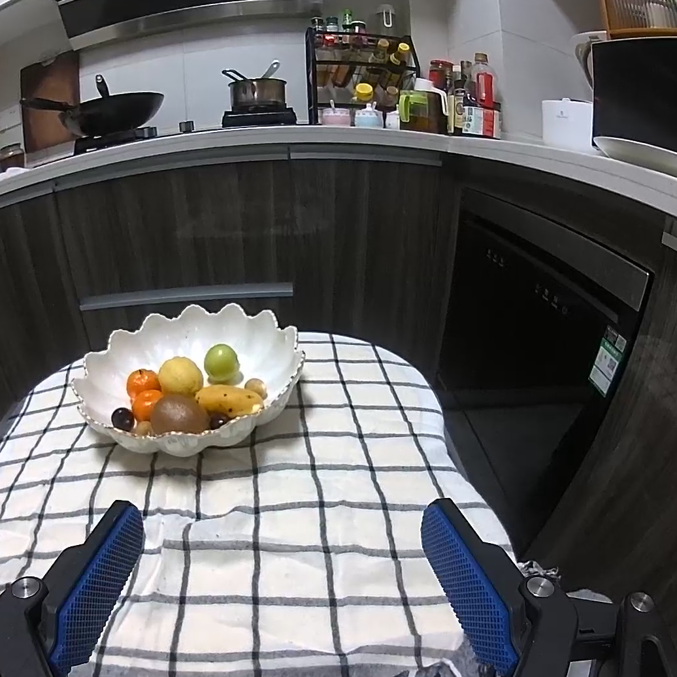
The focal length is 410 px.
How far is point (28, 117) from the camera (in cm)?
108.2
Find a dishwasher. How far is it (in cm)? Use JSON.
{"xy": [545, 306], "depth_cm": 54.2}
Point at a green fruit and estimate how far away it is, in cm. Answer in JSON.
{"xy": [222, 363], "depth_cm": 51.4}
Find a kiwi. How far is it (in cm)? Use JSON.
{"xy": [175, 412], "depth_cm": 41.8}
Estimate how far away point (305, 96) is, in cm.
114.8
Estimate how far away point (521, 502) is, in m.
0.647
